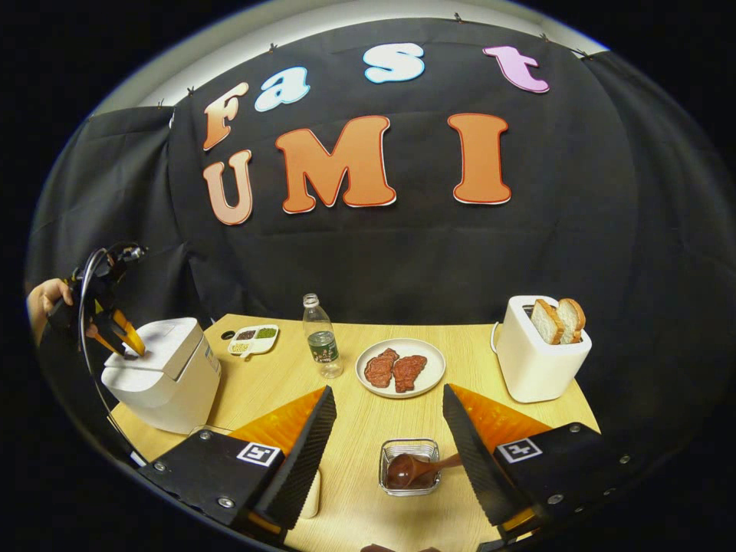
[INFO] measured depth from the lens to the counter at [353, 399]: 17.5 in
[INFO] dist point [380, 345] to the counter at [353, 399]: 7.1 in
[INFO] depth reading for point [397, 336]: 26.1 in
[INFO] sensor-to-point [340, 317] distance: 34.1 in
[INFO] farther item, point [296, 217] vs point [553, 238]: Point [296, 217]
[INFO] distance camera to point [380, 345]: 23.2 in
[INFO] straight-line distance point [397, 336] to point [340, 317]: 10.8 in
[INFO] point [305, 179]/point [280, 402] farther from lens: Point [305, 179]
